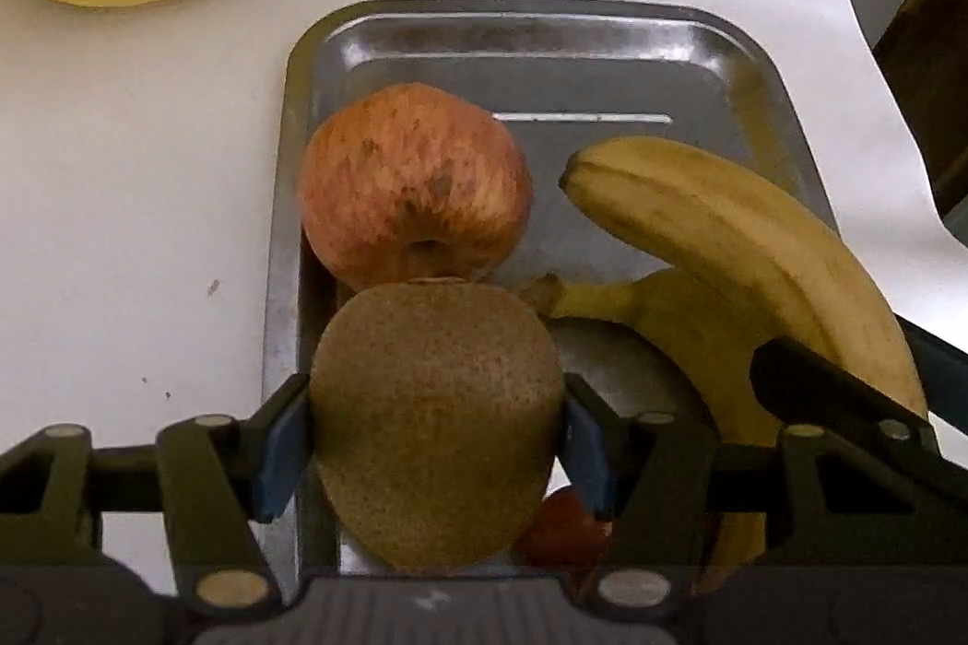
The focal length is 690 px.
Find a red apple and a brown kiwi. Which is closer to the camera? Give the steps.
Red apple: pixel (415, 185), depth: about 17.4 cm
Brown kiwi: pixel (435, 425), depth: about 12.1 cm
Depths: 12.1 < 17.4
Answer: brown kiwi
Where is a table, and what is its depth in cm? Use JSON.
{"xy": [13, 185], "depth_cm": 22.8}
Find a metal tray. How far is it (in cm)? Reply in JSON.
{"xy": [520, 45], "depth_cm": 27.6}
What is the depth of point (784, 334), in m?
0.153
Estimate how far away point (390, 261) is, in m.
0.186
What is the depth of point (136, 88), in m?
0.256
